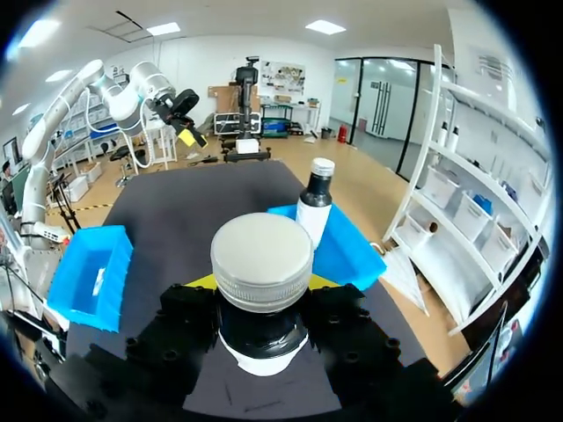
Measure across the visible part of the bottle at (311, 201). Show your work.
True size ≈ 6.0 cm
Endpoints: (299, 197), (330, 207)
Size in pixels = √((330 − 299)² + (207 − 197)²) = 33 px
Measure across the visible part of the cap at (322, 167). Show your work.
True size ≈ 3.9 cm
Endpoints: (311, 164), (334, 170)
Size in pixels = √((334 − 311)² + (170 − 164)²) = 24 px
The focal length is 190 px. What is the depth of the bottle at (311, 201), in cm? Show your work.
Distance = focal length × true size ÷ size in pixels = 190 × 6.0 ÷ 33 = 34.5 cm
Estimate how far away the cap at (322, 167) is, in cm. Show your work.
Distance = focal length × true size ÷ size in pixels = 190 × 3.9 ÷ 24 = 30.9 cm
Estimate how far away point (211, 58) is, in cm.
295.6
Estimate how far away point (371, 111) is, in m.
3.195
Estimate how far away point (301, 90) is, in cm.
397.9
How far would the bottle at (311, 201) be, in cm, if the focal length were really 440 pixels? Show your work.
Distance = focal length × true size ÷ size in pixels = 440 × 6.0 ÷ 33 = 80.0 cm
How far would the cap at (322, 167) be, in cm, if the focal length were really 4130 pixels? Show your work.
Distance = focal length × true size ÷ size in pixels = 4130 × 3.9 ÷ 24 = 671.1 cm
